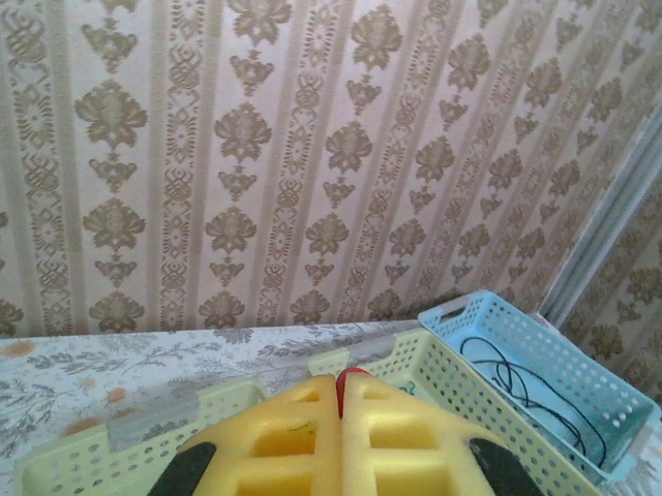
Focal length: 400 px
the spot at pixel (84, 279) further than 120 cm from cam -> No
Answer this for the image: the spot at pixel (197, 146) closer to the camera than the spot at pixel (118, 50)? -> No
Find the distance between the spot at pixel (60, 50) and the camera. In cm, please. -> The spot at pixel (60, 50) sits about 39 cm away.
